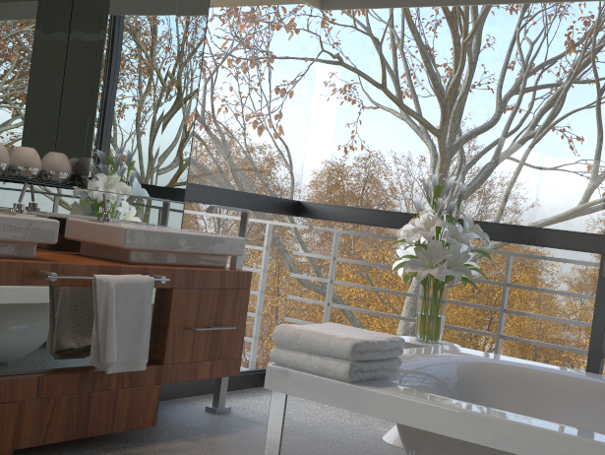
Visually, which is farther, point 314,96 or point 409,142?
point 314,96

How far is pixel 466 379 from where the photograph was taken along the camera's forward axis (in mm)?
3406

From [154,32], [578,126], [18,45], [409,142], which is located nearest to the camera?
[18,45]

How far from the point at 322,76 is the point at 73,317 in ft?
16.5

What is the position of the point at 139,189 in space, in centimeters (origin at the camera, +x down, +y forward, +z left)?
(-17, 399, 74)

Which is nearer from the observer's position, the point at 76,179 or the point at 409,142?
the point at 76,179

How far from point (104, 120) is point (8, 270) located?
3.44 feet

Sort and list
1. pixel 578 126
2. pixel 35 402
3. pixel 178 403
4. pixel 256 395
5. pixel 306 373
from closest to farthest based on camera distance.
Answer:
pixel 306 373 < pixel 35 402 < pixel 178 403 < pixel 256 395 < pixel 578 126

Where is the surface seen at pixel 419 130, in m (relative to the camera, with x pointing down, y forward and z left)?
(-2.02, 18.16, -2.44)

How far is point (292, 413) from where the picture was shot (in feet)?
14.4

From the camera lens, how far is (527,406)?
3.37 m

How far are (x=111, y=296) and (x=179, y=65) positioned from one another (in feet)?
4.58

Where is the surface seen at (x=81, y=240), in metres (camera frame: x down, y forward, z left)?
(0.05, 3.56, 0.89)

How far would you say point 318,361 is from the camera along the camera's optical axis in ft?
8.60

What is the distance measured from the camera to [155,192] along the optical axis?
161 inches

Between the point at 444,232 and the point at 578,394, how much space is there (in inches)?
36.9

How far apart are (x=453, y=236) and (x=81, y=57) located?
182cm

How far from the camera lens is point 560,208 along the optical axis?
6.04m

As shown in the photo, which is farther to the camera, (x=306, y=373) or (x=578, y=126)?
(x=578, y=126)

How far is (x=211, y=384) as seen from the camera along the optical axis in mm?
4604

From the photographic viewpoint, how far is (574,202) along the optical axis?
6003 millimetres

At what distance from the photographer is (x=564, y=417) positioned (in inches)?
130

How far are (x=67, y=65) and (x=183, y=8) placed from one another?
62 centimetres
